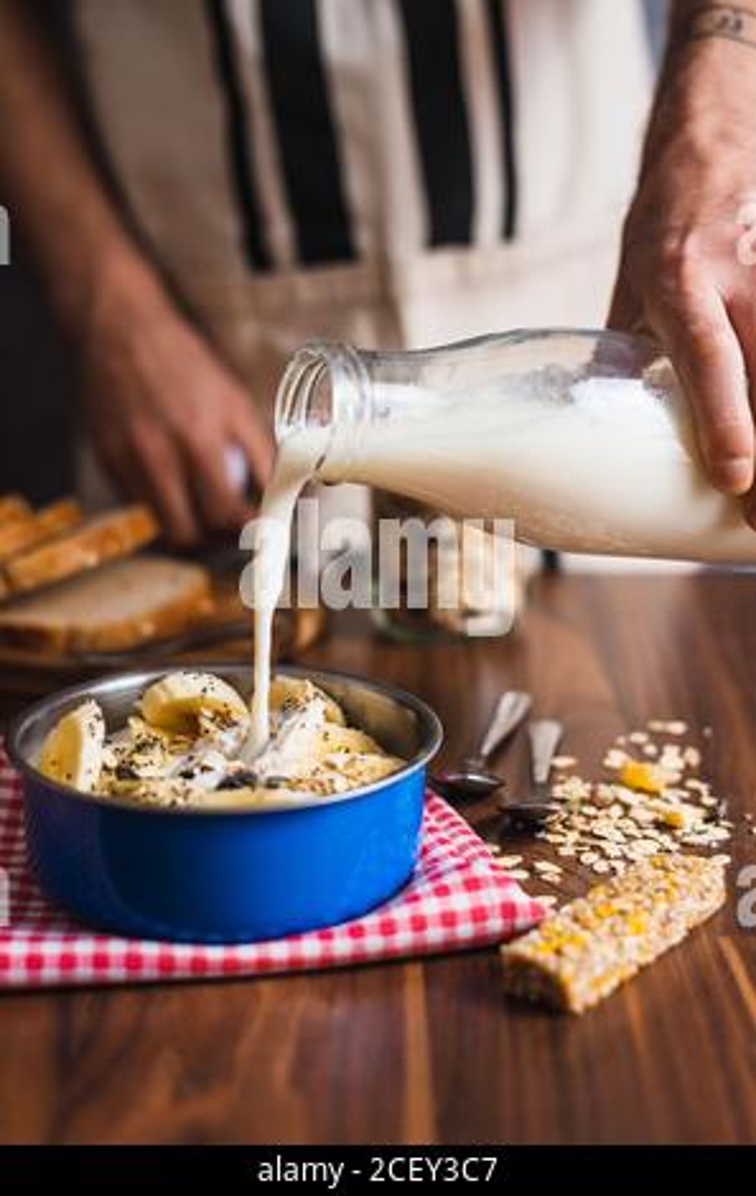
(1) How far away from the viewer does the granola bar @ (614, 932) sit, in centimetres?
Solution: About 87.7 centimetres.
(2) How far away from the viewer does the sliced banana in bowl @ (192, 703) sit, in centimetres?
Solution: About 95.2 centimetres.
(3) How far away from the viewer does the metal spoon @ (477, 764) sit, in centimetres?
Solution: About 103.6 centimetres.
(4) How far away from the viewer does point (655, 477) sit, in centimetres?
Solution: About 95.7 centimetres.
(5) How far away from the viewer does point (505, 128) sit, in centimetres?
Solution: About 136.2 centimetres.
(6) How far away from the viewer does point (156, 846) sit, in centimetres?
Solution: About 86.9 centimetres.
